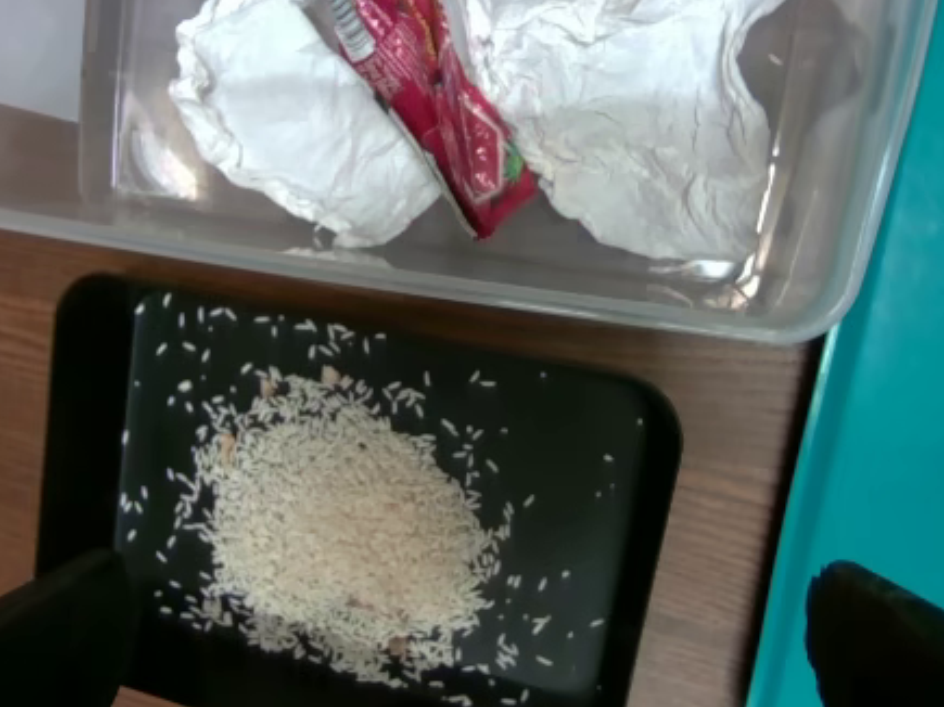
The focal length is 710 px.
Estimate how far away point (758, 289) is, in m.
0.28
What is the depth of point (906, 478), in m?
0.28
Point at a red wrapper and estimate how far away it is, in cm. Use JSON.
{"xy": [409, 37], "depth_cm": 26.8}
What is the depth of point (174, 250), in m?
0.27
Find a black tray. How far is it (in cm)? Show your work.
Position in the image: (576, 415)
Endpoints: (46, 473), (650, 593)
Apparent size = √((650 - 46)² + (593 - 473)²) = 616 px
Real size ≈ 27.6 cm
Distance from the camera = focal length · real size / apparent size = 710 · 27.6 / 616 = 31.8 cm
